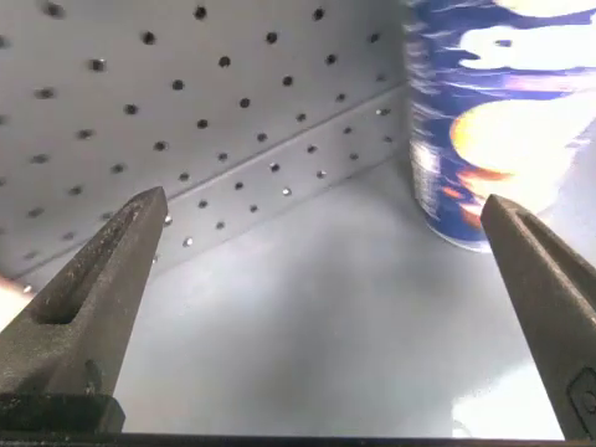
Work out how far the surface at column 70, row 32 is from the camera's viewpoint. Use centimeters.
About 15.5 cm

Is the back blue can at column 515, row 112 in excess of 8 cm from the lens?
Yes

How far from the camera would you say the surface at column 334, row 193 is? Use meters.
About 0.271 m

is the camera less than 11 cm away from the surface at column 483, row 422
No

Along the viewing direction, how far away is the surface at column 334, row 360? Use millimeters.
About 209 mm

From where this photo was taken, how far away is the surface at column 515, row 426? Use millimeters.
About 179 mm

